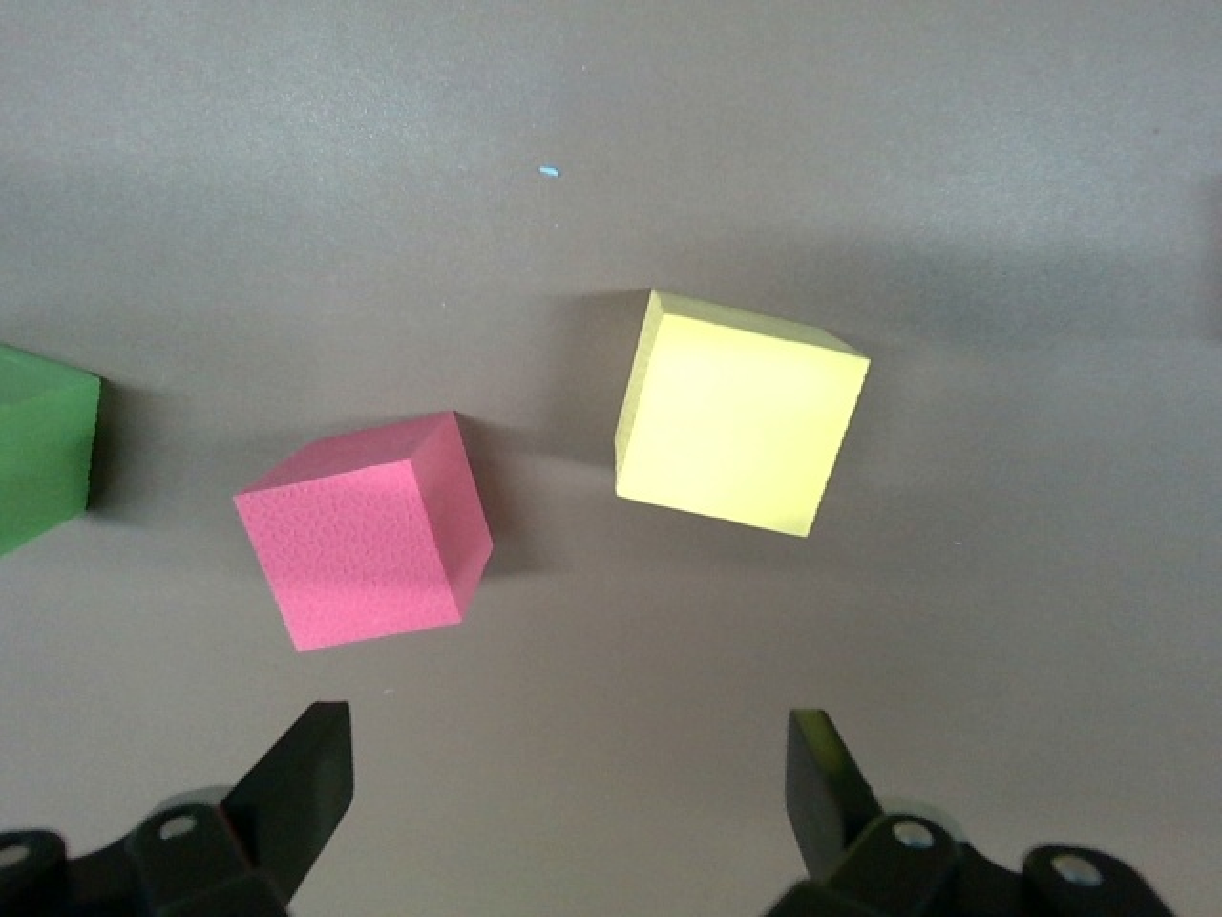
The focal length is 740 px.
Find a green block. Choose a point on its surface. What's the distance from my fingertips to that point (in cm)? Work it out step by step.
Where the fingertips would meet: at (570, 746), depth ≈ 16.4 cm
Green block: at (48, 400), depth ≈ 25.8 cm
Forward = object depth - fingertip depth = 25.8 - 16.4 = 9.4 cm
Right of the fingertips ≈ -18.9 cm
Down from the fingertips ≈ -8.6 cm
Straight-line distance = √(forward² + right² + down²) = √(9.4² + (-18.9)² + (-8.6)²) = 22.8 cm
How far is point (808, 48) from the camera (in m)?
0.244
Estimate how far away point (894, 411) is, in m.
0.286
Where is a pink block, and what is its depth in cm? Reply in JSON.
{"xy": [367, 530], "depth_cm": 23.9}
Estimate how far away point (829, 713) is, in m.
0.332
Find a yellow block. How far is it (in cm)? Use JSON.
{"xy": [739, 400], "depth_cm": 22.3}
